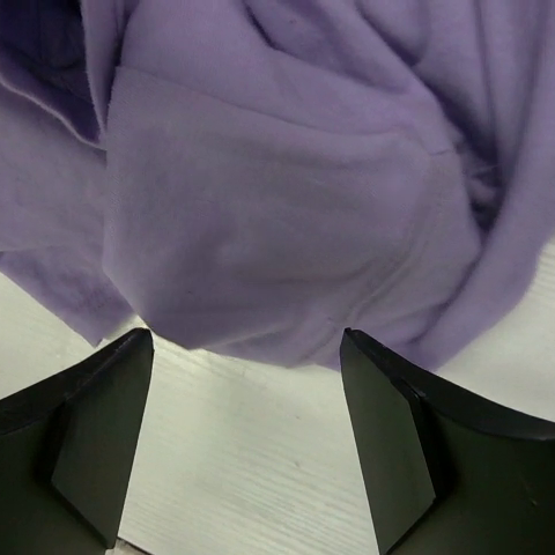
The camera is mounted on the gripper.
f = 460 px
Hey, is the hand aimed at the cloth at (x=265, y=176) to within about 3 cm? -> No.
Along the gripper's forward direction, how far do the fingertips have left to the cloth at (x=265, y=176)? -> 2.9 cm.
